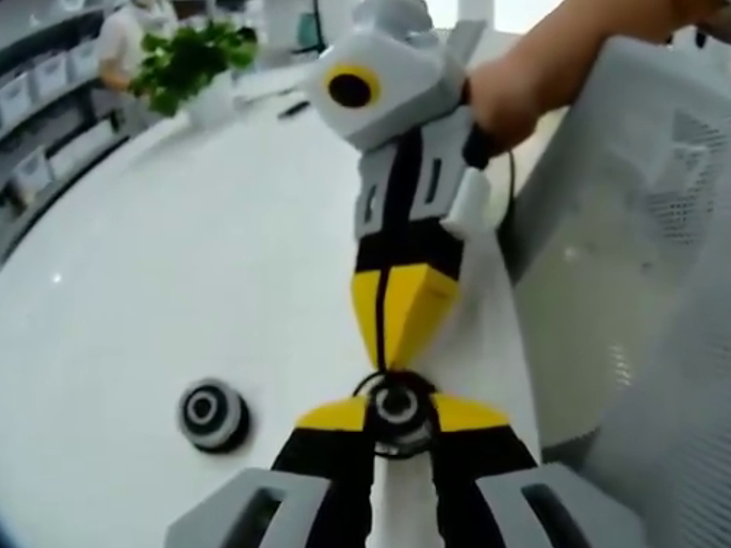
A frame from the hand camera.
### What's the camera's distance to the small metal wheel at column 401, row 404?
128mm

### I want the one farther from the camera, the spot at column 409, row 323 or the spot at column 247, row 207.
the spot at column 247, row 207

### Along the viewing direction, how far away is the spot at column 481, row 399?
149mm

### Quick one: depth of the spot at column 436, row 64?
121mm

